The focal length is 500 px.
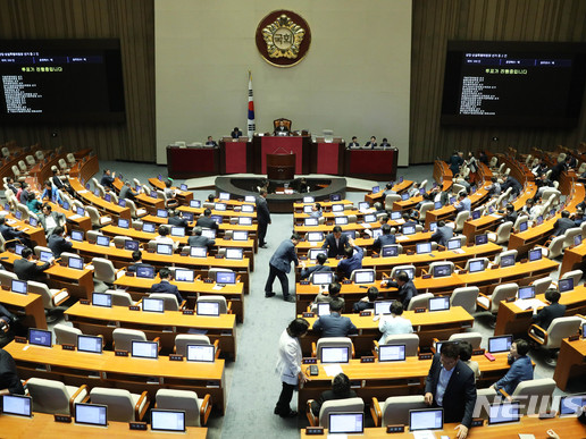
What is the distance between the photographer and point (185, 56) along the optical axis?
761 inches

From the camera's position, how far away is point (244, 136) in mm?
19754

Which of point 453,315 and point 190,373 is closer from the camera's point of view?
point 190,373

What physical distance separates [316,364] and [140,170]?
635 inches

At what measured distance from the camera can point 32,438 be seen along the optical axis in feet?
15.6

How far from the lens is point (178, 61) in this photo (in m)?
19.4

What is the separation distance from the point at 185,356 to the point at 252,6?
15927 mm

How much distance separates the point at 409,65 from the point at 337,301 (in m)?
15.0

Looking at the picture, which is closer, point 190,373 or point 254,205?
point 190,373

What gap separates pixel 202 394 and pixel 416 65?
56.3 ft

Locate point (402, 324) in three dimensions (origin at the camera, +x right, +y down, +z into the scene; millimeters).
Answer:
(1424, 1375, 6590)

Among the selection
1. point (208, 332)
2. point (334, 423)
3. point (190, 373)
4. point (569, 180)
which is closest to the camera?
point (334, 423)

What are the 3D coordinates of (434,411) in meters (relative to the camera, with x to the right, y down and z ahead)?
(1.33, 1.81, 4.79)

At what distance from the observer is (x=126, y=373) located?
5.86m

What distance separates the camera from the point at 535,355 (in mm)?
7633

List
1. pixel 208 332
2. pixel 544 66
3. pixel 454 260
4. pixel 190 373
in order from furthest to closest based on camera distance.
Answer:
pixel 544 66
pixel 454 260
pixel 208 332
pixel 190 373

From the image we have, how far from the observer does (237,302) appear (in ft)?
26.8

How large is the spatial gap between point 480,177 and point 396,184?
9.68 ft

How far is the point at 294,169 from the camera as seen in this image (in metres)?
17.7

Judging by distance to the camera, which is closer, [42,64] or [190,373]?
[190,373]

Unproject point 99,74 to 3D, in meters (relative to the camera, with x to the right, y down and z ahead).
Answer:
(-7.63, -5.72, 19.64)

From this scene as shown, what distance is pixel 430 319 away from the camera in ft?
23.4

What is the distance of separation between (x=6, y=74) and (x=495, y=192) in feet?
60.2
